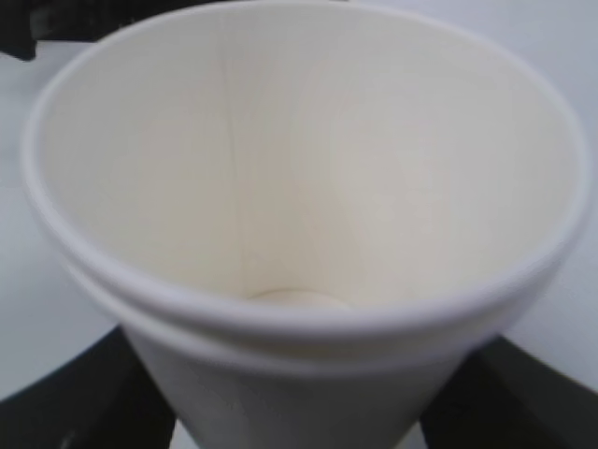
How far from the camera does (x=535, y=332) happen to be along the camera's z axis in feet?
0.490

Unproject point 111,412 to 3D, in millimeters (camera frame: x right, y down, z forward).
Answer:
(-27, 29, 65)

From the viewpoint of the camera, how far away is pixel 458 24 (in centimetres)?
37.2

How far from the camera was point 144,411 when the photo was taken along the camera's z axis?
81mm

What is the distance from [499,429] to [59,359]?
140 millimetres

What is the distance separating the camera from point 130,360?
7.9 centimetres

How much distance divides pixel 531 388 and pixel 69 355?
142 mm

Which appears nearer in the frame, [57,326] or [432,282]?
[432,282]

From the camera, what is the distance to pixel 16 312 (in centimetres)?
17.0

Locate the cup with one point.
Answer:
(299, 167)

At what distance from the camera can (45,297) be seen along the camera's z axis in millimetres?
175

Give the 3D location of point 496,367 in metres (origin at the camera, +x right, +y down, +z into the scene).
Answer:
(0.033, 0.027, 0.077)

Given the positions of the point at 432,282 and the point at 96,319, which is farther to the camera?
the point at 96,319

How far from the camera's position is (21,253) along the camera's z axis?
7.66 inches

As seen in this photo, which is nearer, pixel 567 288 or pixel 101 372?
pixel 101 372

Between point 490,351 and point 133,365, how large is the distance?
0.204 ft

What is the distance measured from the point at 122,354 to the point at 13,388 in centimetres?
9.4

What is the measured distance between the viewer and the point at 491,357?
8.0cm
